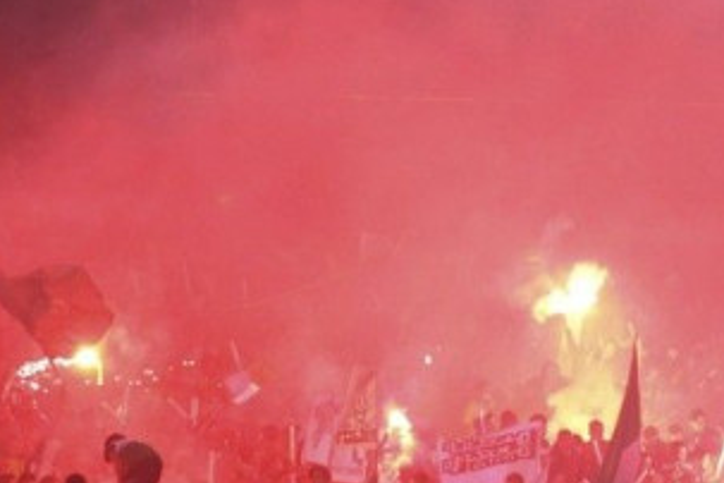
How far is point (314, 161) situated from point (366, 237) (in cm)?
113

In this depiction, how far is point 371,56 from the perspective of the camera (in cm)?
5814

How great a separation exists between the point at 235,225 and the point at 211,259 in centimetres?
134

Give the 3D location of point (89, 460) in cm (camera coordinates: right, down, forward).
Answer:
(-248, 199, 4342)

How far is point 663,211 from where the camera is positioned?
60.6m

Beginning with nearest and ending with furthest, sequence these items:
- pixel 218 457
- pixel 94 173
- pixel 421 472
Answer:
pixel 421 472 < pixel 218 457 < pixel 94 173

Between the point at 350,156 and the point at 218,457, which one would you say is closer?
the point at 218,457

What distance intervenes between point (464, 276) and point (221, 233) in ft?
13.0

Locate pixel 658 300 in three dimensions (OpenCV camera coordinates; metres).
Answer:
(3.73, 0.74, 59.99)

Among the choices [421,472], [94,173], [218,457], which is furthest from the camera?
[94,173]

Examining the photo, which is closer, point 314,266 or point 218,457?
point 218,457

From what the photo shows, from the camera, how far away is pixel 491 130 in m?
59.1

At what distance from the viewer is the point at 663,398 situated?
192 feet

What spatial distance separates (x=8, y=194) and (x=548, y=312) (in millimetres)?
8376

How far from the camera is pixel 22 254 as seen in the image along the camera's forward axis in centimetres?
5224

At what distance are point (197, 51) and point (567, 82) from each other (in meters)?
4.64

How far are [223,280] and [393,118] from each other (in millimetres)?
4437

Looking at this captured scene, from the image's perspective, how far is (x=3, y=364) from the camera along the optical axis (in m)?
45.2

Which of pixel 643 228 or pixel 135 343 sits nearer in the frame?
pixel 135 343

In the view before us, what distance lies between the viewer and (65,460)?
43134 mm

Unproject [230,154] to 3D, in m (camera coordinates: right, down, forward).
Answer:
(-1.58, -1.05, 57.19)

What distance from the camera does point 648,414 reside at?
57.7 metres

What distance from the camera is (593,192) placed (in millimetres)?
60369
